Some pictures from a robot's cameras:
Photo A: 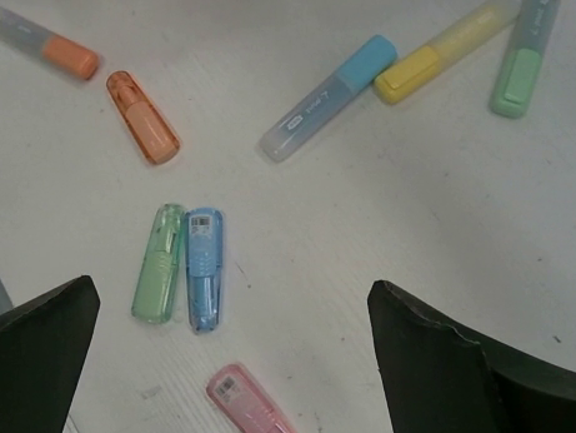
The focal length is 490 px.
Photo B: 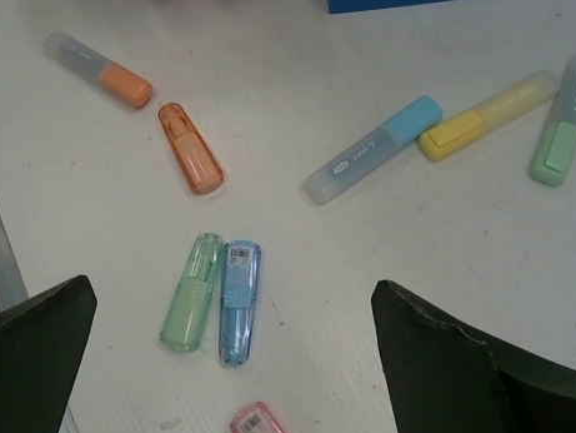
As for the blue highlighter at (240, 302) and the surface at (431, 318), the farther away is the blue highlighter at (240, 302).
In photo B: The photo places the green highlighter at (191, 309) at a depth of 32.6 centimetres.
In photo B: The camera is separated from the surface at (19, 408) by 9.9 centimetres.
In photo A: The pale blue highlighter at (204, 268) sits 33.1 centimetres from the camera.
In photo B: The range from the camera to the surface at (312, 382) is 31.9 centimetres.
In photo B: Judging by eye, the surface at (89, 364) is 32.5 centimetres from the camera.
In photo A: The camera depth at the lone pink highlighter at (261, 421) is 30.4 centimetres.
